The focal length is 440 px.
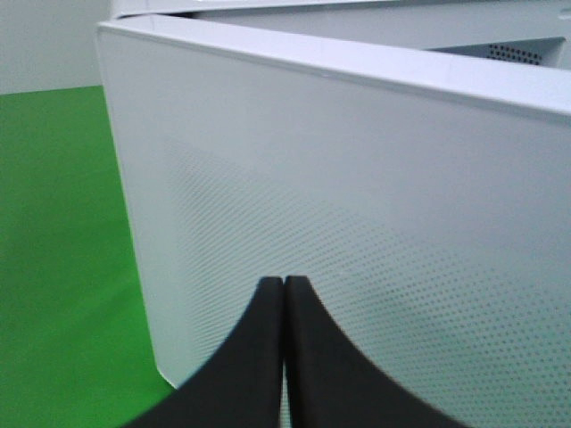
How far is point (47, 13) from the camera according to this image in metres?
0.696

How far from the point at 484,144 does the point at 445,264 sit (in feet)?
0.113

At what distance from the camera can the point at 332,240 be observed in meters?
0.142

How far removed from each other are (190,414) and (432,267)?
0.081 m

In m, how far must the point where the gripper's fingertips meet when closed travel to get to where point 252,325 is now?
0.032

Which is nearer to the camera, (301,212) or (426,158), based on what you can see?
(426,158)

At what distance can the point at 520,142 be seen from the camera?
9.5 cm

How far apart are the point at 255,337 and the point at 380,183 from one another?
58mm

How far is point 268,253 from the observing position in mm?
166

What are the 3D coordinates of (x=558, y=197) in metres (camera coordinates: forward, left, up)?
(0.095, -0.058, -0.001)

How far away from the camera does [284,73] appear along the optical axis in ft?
0.424

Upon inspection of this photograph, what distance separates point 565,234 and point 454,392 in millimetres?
62

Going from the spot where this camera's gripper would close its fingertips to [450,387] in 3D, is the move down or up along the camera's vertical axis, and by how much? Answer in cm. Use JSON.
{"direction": "down", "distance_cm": 2.5}

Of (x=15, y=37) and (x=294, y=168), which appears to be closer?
(x=294, y=168)

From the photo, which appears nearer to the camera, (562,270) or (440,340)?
(562,270)

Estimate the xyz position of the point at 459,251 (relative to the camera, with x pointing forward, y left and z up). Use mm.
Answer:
(114, -45, -15)

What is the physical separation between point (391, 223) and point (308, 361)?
0.190ft

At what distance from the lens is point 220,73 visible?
146 millimetres

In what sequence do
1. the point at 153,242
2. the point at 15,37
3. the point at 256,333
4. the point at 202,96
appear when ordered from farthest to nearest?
the point at 15,37 > the point at 153,242 > the point at 202,96 > the point at 256,333

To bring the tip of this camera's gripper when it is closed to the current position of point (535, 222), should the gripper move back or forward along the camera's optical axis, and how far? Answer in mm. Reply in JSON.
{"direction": "back", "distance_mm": 22}

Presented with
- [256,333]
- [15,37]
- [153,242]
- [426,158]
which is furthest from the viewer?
[15,37]

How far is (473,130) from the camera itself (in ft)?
0.331

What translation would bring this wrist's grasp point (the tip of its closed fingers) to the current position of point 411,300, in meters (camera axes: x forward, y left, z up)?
(0.008, -0.037, 0.001)

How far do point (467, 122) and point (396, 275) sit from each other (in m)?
0.050

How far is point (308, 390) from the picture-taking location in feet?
0.225

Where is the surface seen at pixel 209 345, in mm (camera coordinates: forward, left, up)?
(227, 38, -77)

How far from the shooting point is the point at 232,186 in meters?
0.165
